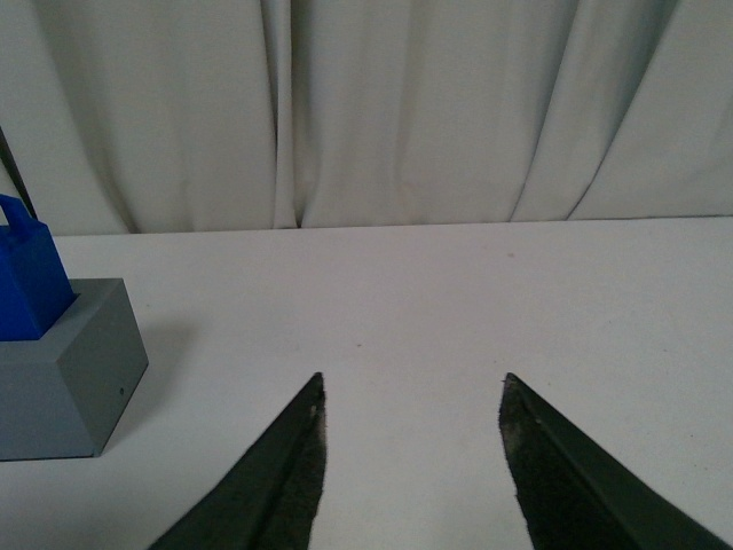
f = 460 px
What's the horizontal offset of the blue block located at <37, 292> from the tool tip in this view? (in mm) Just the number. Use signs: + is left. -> 205
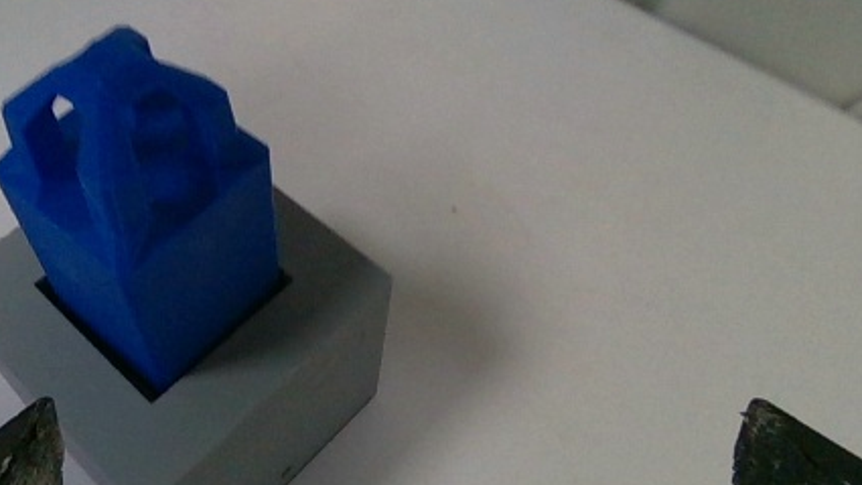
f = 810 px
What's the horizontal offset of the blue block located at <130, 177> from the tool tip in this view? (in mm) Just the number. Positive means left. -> 46
